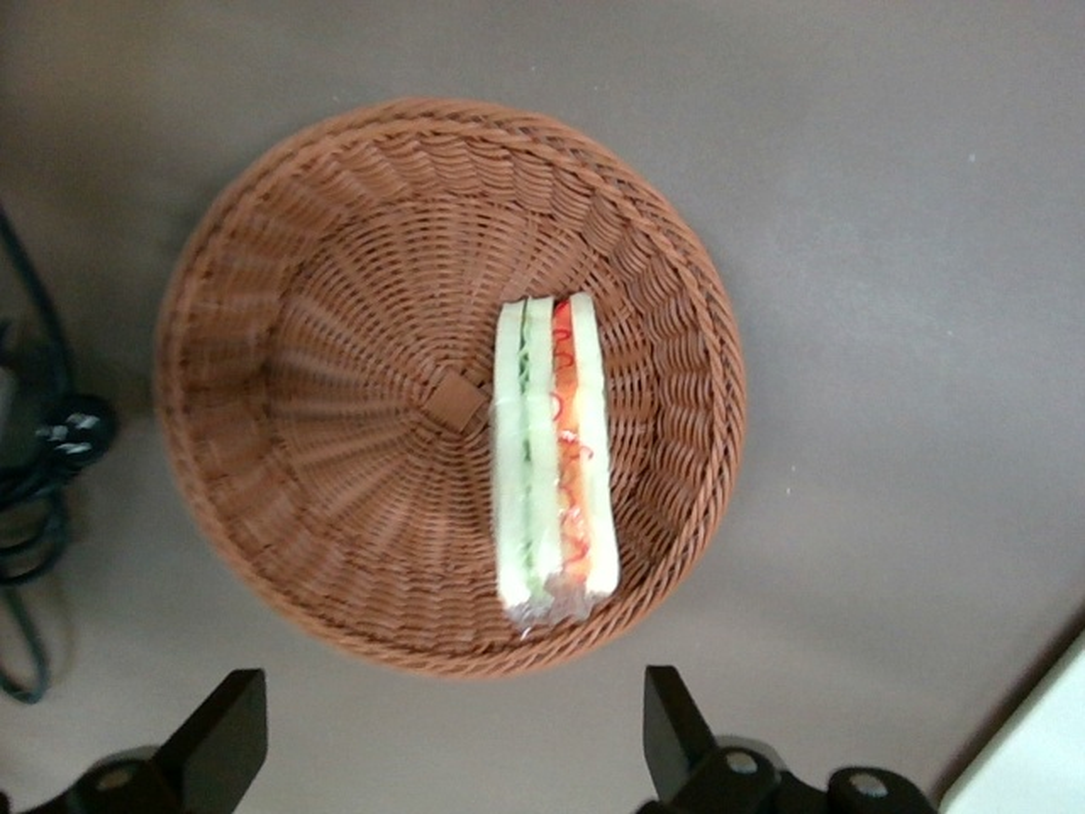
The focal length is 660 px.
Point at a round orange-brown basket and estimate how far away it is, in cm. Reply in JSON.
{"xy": [306, 424], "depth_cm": 36.4}
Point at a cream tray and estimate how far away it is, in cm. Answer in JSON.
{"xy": [1036, 765], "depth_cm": 41.1}
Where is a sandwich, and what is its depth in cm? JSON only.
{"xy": [553, 457], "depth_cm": 28.1}
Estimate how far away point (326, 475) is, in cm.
37.3
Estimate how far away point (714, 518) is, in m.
0.33
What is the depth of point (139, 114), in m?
0.34
